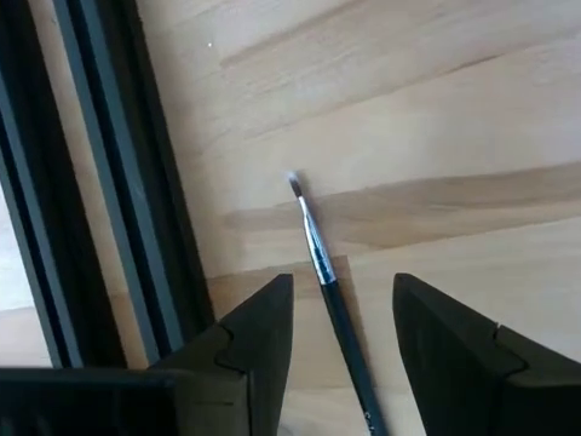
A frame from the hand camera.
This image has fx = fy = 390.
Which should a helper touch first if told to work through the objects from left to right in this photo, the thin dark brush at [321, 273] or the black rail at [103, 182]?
The black rail
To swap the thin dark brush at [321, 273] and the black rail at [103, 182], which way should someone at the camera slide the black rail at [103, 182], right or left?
Right
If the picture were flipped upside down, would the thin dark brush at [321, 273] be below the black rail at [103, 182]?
No
